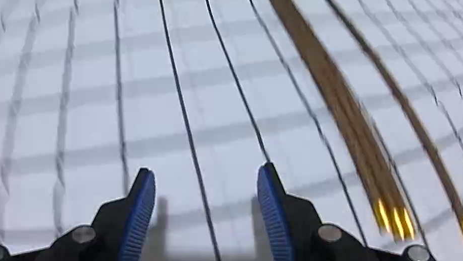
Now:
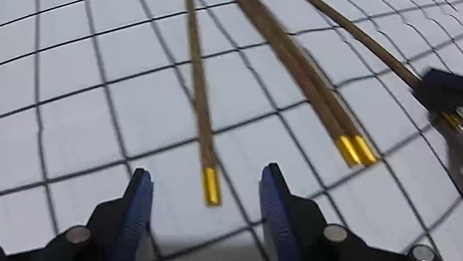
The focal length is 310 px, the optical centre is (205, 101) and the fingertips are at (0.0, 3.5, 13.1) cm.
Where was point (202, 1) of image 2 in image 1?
[279, 51]
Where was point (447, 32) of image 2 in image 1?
out of view
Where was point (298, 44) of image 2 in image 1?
[362, 109]
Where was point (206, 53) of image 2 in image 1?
[280, 111]
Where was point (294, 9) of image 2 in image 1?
[359, 70]
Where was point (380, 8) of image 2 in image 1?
[438, 72]
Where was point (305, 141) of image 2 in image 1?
[357, 205]
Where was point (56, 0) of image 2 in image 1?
[137, 27]
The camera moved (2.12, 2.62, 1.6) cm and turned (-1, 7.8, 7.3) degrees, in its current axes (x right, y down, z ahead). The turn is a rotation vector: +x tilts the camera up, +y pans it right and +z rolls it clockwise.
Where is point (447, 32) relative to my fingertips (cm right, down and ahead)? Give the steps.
Match in image 1: out of view, so can't triangulate
Depth ≈ 21.6 cm
Right of the camera ≈ 22.4 cm
Down from the camera ≈ -6.4 cm
Offset = (right, down, depth) - fingertips = (22.4, -6.4, 21.6) - (0.0, 3.5, 13.1) = (22.4, -9.9, 8.5) cm
Between the fingers? no
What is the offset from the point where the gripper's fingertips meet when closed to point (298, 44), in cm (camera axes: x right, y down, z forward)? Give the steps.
Match in image 1: (362, 109)
Lens distortion: large, but it mostly cancels out here
With the camera's turn undone = (362, 109) rotated by (1, -7.8, -7.3) degrees = (312, 87)
Parallax in y = 87 - 44 = 43 px
Pixels from centre = 87 - 101 = -14 px
Depth = (focal length × move down - pixels from centre × move ahead) / parallax = (310 × 2.62 - (-14) × 1.6) / 43 = (812.2 - (-22.4)) / 43 = 834.6 / 43 = 19.4 cm
Right of the camera ≈ 6.1 cm
Down from the camera ≈ -3.8 cm
Offset = (right, down, depth) - fingertips = (6.1, -3.8, 19.4) - (0.0, 3.5, 13.1) = (6.1, -7.3, 6.3) cm
Between the fingers? no
